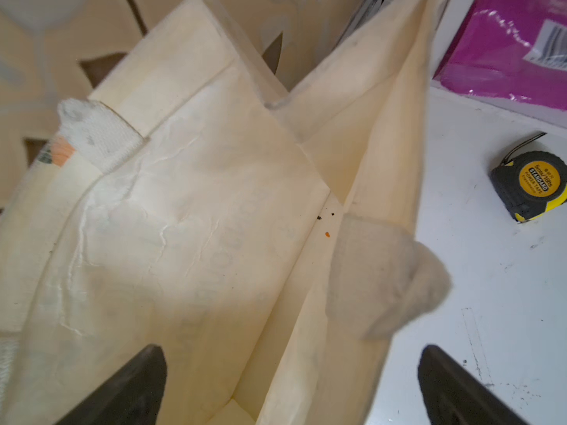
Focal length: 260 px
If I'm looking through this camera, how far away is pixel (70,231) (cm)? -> 17.4 cm
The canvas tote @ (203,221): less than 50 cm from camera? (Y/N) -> Y
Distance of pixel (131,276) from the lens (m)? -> 0.212 m
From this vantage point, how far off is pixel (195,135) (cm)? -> 18.3 cm
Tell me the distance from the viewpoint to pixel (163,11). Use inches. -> 7.4 in
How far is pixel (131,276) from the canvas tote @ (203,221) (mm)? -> 69 mm
